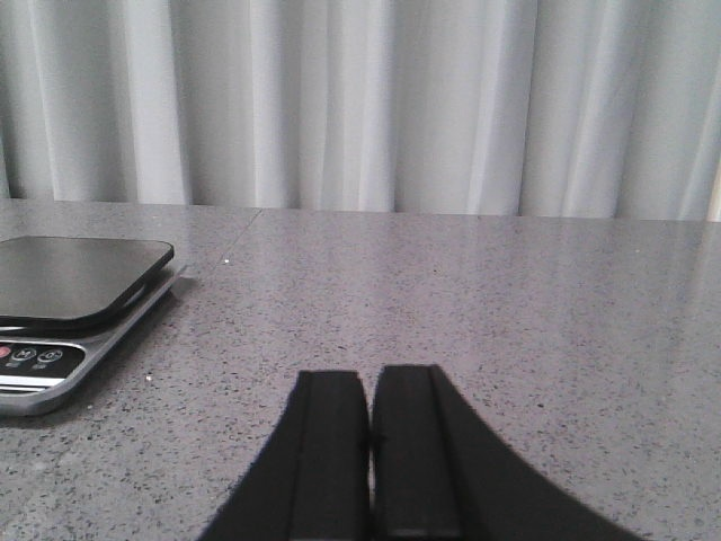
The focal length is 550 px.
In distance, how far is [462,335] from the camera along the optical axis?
1.276 feet

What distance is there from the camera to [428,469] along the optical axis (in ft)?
0.256

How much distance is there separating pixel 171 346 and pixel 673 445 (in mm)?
295

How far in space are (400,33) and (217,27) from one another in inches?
8.73

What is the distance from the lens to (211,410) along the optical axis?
29.9 centimetres

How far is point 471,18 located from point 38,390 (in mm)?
589

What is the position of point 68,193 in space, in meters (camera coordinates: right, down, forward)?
(-0.383, -0.085, 0.741)

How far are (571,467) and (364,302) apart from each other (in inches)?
8.26

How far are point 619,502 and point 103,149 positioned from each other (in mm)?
720

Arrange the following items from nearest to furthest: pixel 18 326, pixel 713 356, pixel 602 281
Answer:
pixel 18 326 → pixel 713 356 → pixel 602 281

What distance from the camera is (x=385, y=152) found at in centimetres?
71.2

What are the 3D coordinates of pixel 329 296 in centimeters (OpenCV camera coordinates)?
(-2.2, 3.2, 45.0)

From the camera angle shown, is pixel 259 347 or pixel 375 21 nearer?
pixel 259 347

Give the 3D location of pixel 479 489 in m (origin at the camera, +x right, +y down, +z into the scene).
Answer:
(0.015, 0.028, 0.068)

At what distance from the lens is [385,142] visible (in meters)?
0.707

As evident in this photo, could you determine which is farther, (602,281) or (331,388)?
(602,281)

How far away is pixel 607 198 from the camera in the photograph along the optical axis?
2.349 ft

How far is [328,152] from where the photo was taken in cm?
72.8

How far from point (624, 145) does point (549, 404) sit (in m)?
0.495

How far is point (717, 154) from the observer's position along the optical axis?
26.97 inches

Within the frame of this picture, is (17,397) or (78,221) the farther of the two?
(78,221)

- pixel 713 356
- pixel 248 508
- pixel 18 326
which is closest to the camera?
pixel 248 508

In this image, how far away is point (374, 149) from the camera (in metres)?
0.707
